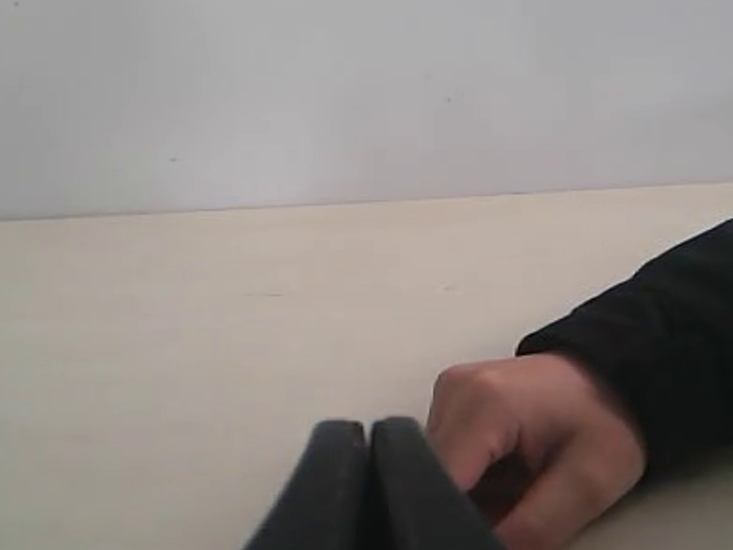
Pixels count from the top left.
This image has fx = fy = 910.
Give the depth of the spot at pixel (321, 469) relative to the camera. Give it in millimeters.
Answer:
about 102 millimeters
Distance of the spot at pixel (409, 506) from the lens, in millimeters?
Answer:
about 93 millimeters
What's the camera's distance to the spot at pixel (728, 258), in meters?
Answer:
about 0.373 meters
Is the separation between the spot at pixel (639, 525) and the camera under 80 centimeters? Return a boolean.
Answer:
true
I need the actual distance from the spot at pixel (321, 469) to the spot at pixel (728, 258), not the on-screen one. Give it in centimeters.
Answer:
about 31.3 centimeters
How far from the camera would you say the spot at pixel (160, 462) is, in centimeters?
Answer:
about 43.4 centimeters
